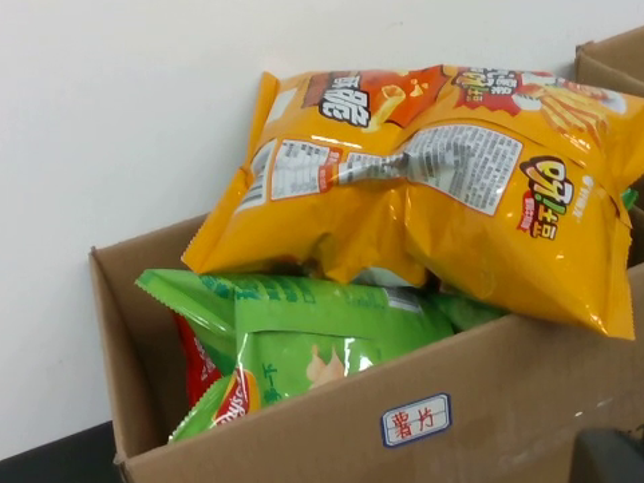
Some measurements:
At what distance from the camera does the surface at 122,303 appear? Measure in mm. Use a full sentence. Along the camera's viewing axis, the surface at 122,303 is 539 mm out.
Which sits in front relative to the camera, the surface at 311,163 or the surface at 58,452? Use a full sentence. Of the surface at 311,163 and the surface at 58,452, the lower depth value goes to the surface at 311,163.
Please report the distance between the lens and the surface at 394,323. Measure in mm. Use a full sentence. The camera is separated from the surface at 394,323 by 429 mm.
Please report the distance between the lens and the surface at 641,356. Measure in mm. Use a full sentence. Along the camera's viewing axis, the surface at 641,356 is 433 mm out.
